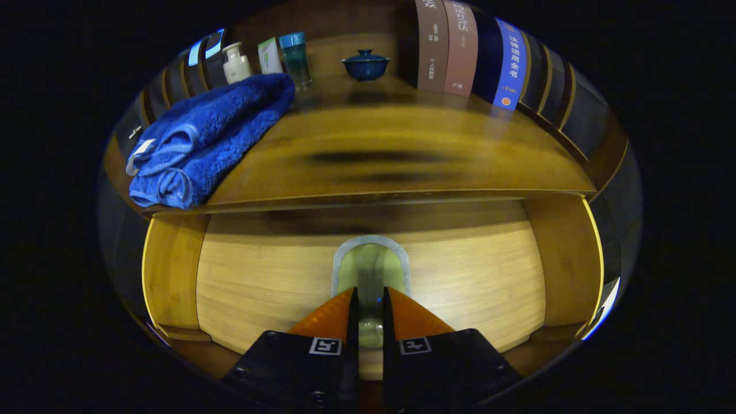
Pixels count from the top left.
[request] Does the open wooden drawer at (259, 287) appear closer to the camera than the countertop at (414, 142) in this picture? True or false?
[reply] false
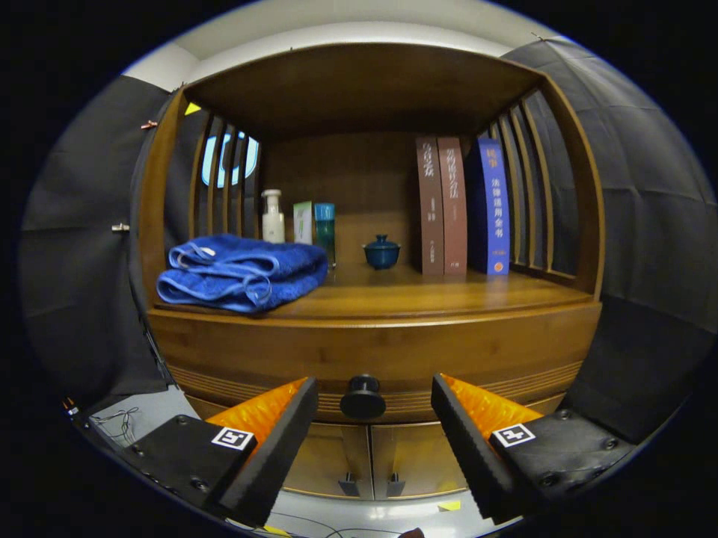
[request] Does the countertop at (429, 295) appear closer to the camera than the spot at (223, 284) in this picture? True or false?
[reply] false
